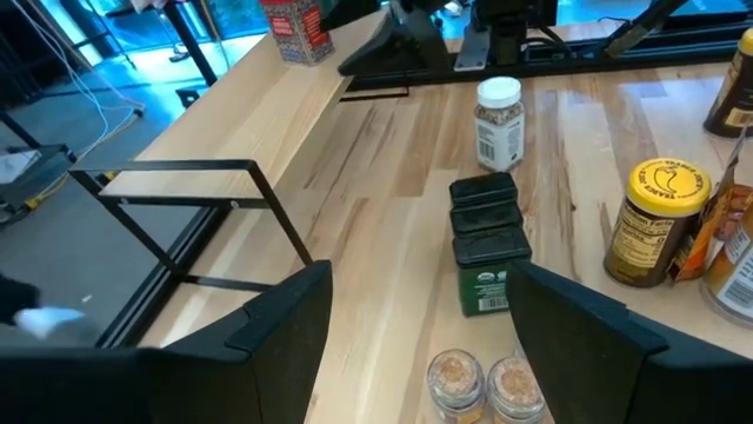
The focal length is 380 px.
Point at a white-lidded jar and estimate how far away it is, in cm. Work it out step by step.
Location: (498, 118)
Edges: (475, 124), (524, 124)
Apparent span = 524 - 475 = 49 px
Actual span ~ 5.2 cm
Distance = focal length * actual span / apparent span = 380 * 5.2 / 49 = 40.3 cm
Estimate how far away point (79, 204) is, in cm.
226.7
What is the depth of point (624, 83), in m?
0.54
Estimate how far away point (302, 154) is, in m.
0.35
